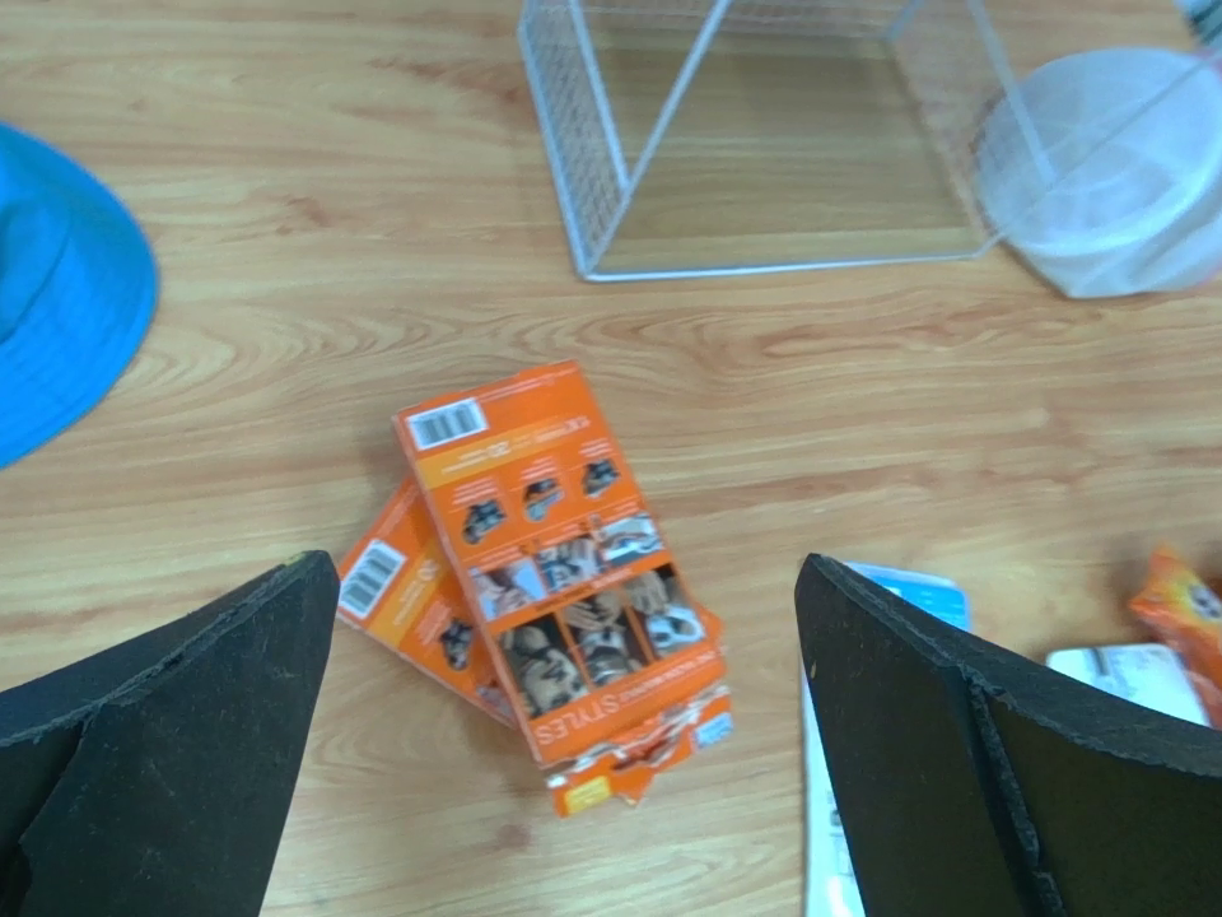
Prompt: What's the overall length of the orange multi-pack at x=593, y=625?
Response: 0.199 metres

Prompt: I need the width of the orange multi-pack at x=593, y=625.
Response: 0.097 metres

